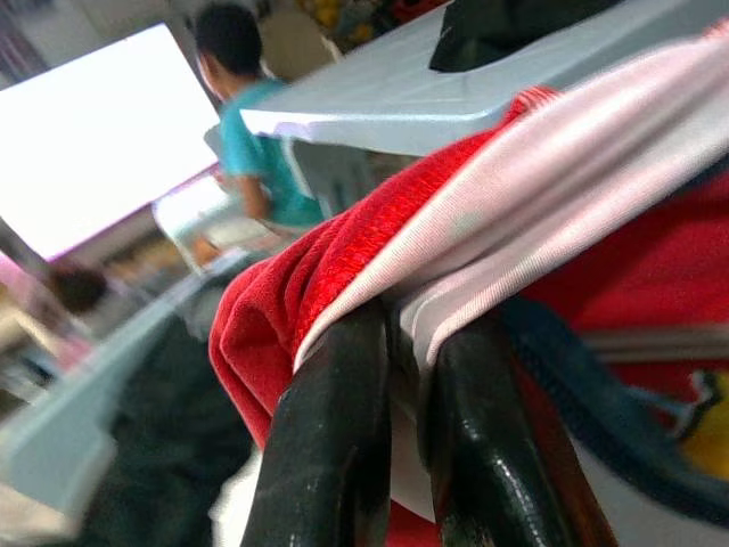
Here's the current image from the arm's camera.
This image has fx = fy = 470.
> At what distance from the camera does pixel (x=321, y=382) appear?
2.5 inches
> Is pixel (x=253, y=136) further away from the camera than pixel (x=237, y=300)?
yes
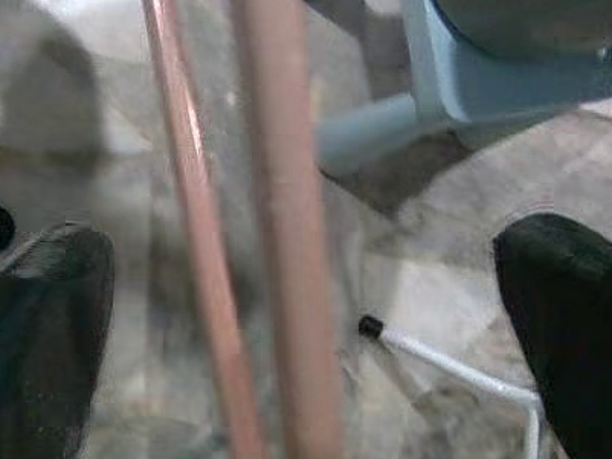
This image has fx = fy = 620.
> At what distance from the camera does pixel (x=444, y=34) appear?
23.8 inches
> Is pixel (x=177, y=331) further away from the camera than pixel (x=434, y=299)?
no
